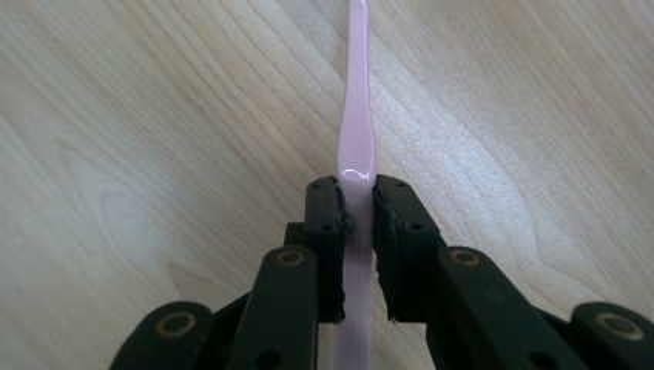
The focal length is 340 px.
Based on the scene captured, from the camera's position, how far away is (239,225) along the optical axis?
5.78 inches

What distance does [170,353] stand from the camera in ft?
0.166

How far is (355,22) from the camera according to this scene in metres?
0.135

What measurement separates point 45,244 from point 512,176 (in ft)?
0.685

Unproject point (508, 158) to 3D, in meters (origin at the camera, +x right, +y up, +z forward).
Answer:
(0.076, 0.011, 0.140)

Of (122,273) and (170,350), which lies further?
(122,273)

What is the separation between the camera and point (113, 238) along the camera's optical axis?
0.491 feet

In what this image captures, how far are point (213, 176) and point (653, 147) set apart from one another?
184 millimetres

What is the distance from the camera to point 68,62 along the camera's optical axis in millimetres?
146

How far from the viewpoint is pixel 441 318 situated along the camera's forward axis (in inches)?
2.78

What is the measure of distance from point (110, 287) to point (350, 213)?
0.125 metres

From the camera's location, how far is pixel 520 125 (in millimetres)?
139

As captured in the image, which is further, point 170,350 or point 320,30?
point 320,30

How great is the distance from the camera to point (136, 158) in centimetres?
14.7

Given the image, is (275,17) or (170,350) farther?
(275,17)

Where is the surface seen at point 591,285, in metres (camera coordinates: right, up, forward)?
(0.113, -0.043, 0.142)

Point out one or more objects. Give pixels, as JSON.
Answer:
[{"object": "pink toothbrush", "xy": [357, 139]}]

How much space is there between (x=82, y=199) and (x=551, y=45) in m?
0.212
